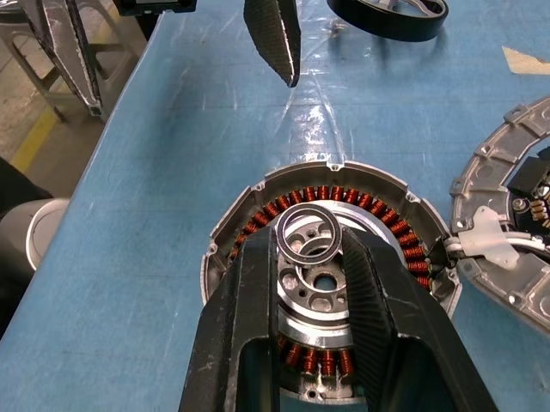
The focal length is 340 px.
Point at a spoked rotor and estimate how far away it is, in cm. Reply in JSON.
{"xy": [387, 13], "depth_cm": 20.8}
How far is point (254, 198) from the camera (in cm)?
14.7
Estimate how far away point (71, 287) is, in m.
0.17
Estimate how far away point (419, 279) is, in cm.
12.4
